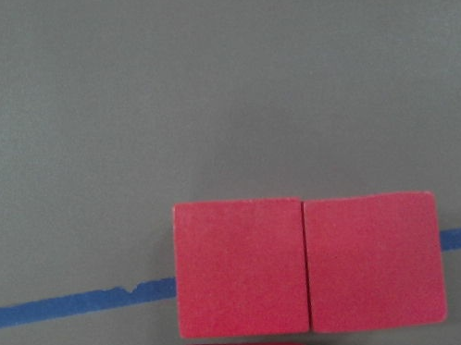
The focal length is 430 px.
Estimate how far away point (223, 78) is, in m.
0.215
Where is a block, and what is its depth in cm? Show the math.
Position in the image: (240, 249)
Edges: (237, 201), (244, 335)
Size in pixels = √((244 - 237)² + (335 - 201)²) = 134 px
Physical size ≈ 4.9 cm
Distance = focal length × physical size / size in pixels = 430 × 4.9 / 134 = 15.7 cm
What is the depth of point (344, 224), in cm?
16.1
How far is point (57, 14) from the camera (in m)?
0.215
